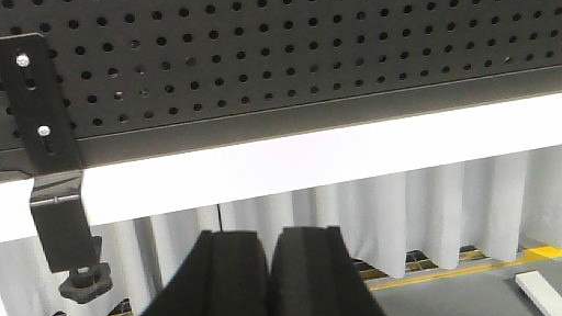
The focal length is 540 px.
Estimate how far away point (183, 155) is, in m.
0.374
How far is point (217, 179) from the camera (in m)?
0.363
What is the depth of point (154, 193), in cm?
35.6
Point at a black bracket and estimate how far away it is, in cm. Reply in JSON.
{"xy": [29, 75], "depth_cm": 32.5}
